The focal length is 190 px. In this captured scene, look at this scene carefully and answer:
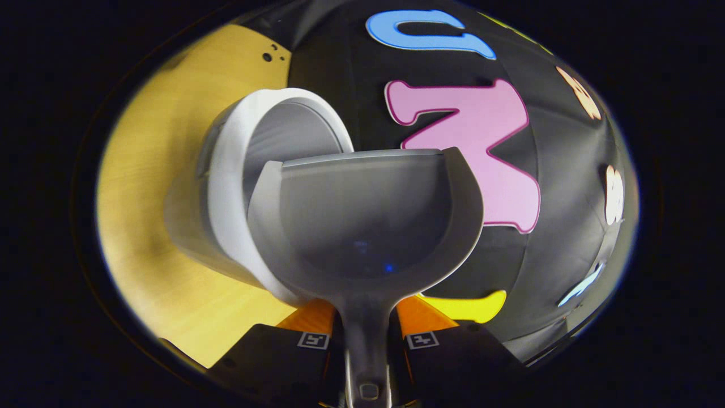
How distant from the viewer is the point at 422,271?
0.134 meters

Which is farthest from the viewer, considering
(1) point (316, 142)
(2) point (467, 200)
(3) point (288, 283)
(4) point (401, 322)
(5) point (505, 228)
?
(5) point (505, 228)

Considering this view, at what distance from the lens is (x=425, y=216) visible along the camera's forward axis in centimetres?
16.1

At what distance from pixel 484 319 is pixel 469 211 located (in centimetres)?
42.9

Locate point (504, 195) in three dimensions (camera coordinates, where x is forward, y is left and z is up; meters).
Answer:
(0.263, -0.262, 0.028)

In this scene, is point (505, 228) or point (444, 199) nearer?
point (444, 199)

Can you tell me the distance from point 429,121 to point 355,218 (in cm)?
26.9

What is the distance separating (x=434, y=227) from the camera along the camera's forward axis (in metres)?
0.157

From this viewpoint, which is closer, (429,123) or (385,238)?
(385,238)

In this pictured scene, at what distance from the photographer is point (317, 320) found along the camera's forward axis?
0.277ft

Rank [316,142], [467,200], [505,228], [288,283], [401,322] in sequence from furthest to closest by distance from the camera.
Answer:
[505,228] → [316,142] → [467,200] → [288,283] → [401,322]

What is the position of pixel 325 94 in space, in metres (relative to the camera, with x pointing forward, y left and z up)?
(0.359, 0.094, 0.320)

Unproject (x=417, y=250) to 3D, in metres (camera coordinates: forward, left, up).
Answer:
(0.153, -0.048, -0.042)

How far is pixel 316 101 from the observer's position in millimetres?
148

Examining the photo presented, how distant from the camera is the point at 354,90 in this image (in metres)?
0.329

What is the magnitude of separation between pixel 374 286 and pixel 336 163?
139mm

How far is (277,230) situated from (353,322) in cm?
11.9

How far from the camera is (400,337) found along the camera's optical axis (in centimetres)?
6.8

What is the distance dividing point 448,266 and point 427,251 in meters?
0.032

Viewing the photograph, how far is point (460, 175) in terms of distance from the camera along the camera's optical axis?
0.157 meters

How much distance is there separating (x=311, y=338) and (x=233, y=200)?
79 mm

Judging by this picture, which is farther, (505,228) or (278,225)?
(505,228)

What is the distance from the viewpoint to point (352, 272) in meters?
0.151
